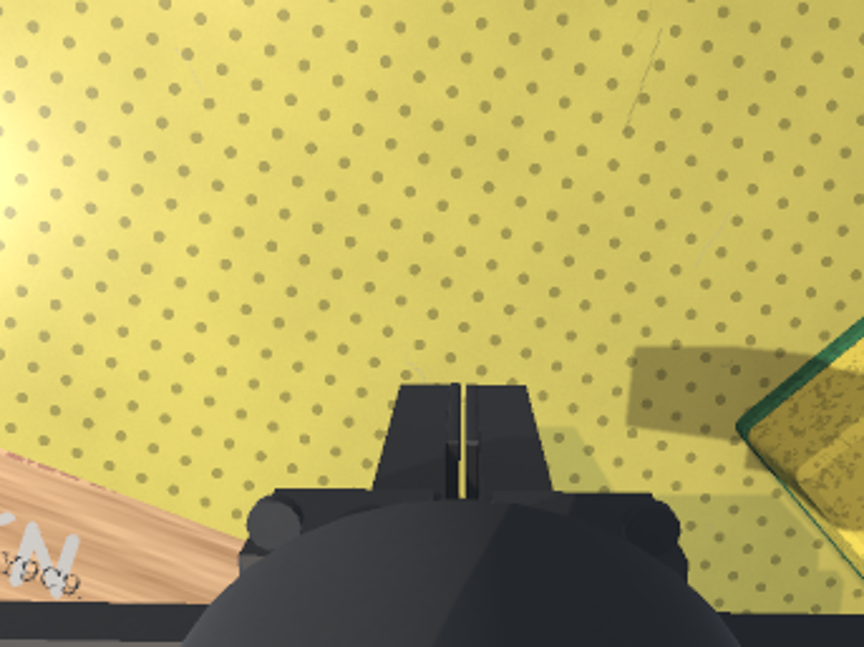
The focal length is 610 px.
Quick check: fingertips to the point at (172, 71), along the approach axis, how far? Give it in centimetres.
Approximately 4.3 centimetres
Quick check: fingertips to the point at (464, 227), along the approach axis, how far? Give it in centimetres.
Approximately 4.5 centimetres
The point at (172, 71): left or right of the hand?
Left
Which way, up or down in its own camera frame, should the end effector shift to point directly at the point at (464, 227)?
Up
